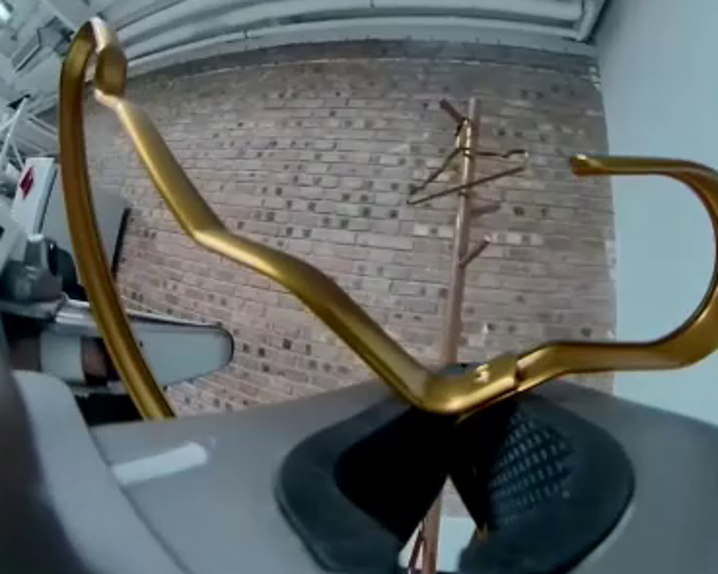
For this image, determine the depth of point (610, 191). Measure in m. No need to be exact.

0.82 metres

Is point (417, 117) nearer to the point the photo was taken from than point (242, 154)? Write 1 for yes and 0 for no.

1

For this image, determine the depth of point (563, 137). Measure in m. No need to be exact.

0.90 metres

What's the distance from my viewpoint to point (483, 146), in m? No need to be exact.

1.02 metres

In terms of distance to the camera, which is greater: point (224, 111) or point (682, 288)?

point (224, 111)

Any idea how far point (563, 137) is from point (483, 146), in m? No need to be exact.

0.36 metres

